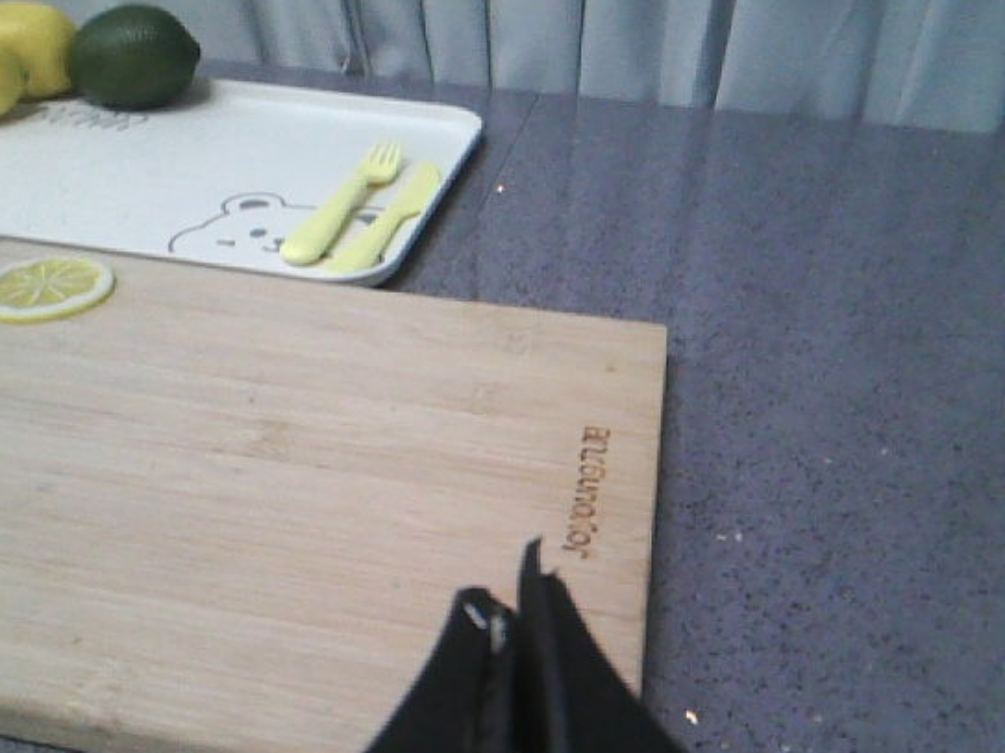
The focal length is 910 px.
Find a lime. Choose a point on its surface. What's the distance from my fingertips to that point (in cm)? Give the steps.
Where the fingertips would meet: pixel (519, 654), depth ≈ 11.7 cm
Lime: pixel (134, 56), depth ≈ 62.1 cm
Forward = object depth − fingertip depth = 62.1 − 11.7 = 50.4 cm
Right of the fingertips ≈ -24.7 cm
Down from the fingertips ≈ -26.7 cm
Total distance = √(forward² + right² + down²) = √(50.4² + (-24.7)² + (-26.7)²) = 62.2 cm
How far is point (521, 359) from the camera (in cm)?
38.7
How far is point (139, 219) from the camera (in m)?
0.513
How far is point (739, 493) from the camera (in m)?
0.348
